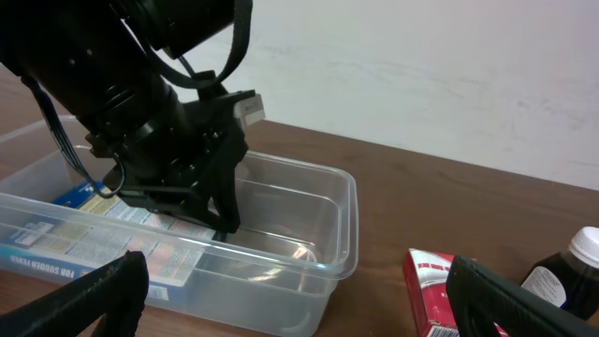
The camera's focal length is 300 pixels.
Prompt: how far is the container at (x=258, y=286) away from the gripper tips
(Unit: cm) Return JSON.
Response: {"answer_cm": 14.0}

